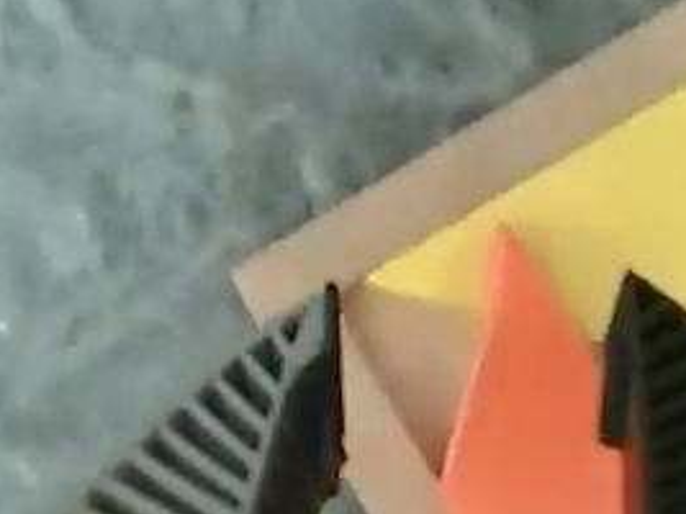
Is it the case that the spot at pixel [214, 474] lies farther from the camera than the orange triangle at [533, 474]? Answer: No
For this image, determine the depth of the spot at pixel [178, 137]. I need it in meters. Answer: The depth is 0.154 m.
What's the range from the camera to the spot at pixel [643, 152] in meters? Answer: Its depth is about 0.146 m.
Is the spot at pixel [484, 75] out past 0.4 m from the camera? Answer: No
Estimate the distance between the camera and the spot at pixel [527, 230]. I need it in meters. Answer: Approximately 0.147 m.
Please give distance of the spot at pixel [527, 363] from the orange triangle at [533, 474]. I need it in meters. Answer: That's roughly 0.014 m.
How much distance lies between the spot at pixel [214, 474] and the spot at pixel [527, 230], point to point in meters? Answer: approx 0.061 m
